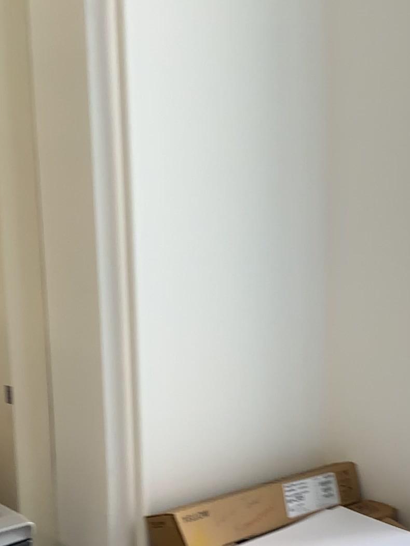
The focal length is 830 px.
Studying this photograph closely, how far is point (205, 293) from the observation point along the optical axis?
1.39 metres

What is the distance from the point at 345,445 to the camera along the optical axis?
1.59 metres

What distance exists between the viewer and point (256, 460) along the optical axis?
4.90ft

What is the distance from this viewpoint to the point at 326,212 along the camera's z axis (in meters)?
1.57

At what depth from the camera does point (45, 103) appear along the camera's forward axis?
1.32m

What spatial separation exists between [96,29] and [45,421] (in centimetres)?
62

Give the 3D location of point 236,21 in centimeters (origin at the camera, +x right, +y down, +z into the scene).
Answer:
(5, -41, 139)

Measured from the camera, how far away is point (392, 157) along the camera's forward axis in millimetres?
1472

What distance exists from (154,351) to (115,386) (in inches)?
3.7

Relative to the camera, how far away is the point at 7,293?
1367 mm

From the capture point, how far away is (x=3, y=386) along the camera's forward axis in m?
1.40

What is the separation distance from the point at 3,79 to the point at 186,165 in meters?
0.31

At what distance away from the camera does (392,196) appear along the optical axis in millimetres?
1479

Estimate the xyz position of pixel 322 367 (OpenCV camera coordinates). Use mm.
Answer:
(229, 184, 1601)

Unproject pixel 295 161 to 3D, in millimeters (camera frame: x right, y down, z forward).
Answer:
(162, -200, 1506)
